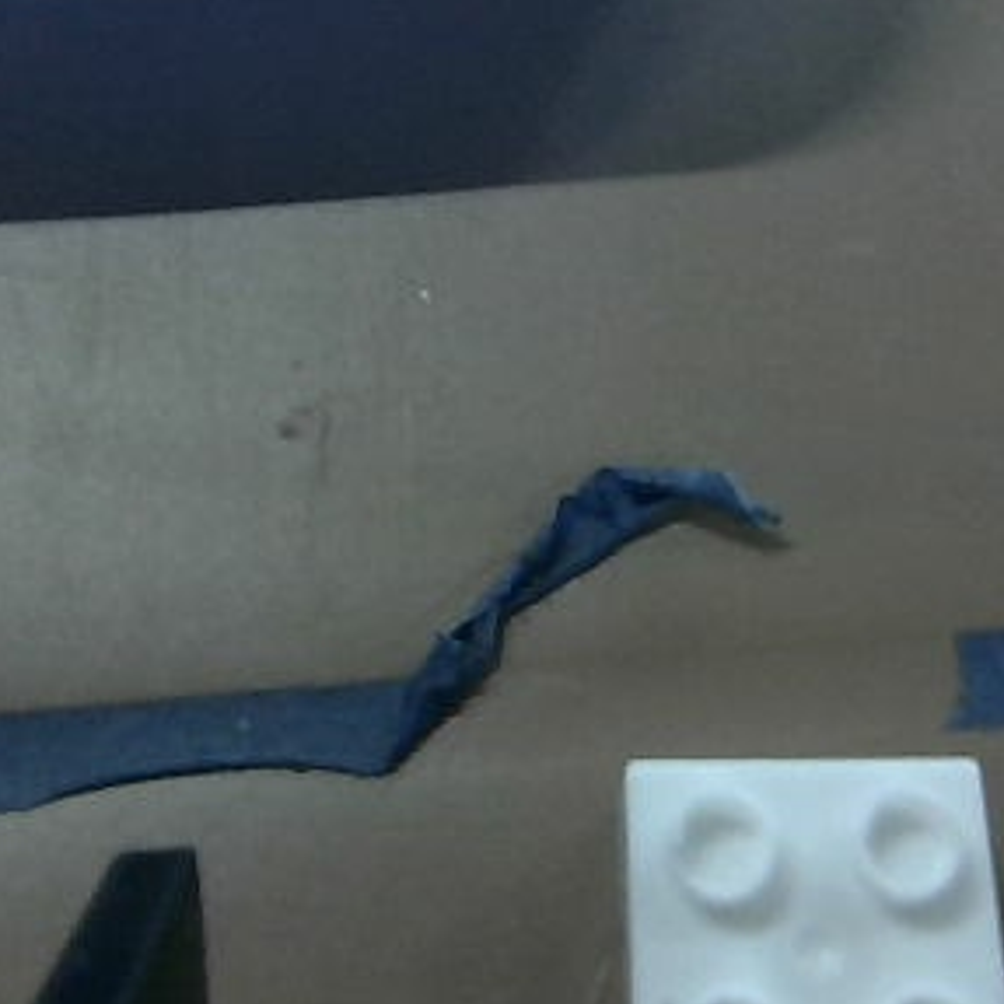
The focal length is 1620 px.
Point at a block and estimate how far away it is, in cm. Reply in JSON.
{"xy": [823, 995], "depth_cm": 13.4}
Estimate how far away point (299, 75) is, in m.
0.205
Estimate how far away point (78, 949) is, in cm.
12.7
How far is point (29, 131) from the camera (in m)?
0.201
